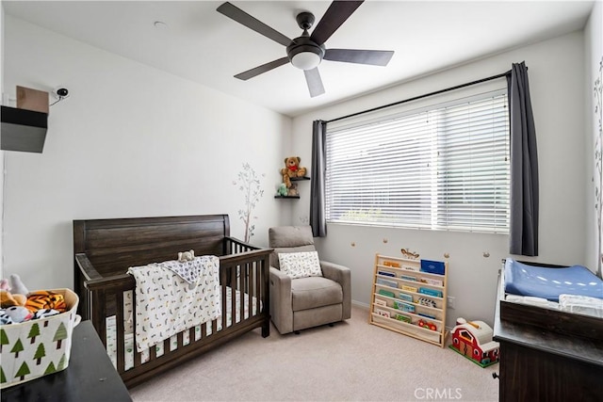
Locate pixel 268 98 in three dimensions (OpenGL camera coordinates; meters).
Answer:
(-0.42, 1.28, -3.38)

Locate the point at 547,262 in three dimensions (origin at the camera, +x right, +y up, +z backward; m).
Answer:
(1.99, -0.50, -2.20)

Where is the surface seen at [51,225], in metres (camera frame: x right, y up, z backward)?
(-1.91, -0.19, -2.08)

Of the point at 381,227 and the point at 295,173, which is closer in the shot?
the point at 381,227

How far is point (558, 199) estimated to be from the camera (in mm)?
2148

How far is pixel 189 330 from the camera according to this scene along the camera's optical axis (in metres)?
2.04

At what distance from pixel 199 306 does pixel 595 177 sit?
2.91 m

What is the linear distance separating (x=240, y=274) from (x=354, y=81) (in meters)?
2.28

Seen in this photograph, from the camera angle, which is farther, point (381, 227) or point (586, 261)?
point (381, 227)

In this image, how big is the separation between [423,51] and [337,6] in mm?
1266

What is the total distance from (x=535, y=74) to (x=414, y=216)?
1.56 meters

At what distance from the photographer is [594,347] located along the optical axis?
0.97 meters

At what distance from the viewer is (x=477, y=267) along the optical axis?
2.52 m

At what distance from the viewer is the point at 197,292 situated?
199cm

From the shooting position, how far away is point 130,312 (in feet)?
5.98

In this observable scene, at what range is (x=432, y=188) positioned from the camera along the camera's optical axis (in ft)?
9.16

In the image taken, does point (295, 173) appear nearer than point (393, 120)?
No

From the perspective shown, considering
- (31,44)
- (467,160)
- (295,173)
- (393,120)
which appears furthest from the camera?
(295,173)

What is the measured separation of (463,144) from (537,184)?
0.68 metres

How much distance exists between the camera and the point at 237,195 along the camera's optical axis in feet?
11.1

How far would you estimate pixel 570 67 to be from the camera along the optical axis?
2.10 metres

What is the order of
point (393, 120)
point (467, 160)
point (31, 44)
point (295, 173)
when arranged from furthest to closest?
point (295, 173) → point (393, 120) → point (467, 160) → point (31, 44)

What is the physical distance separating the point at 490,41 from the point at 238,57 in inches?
83.0
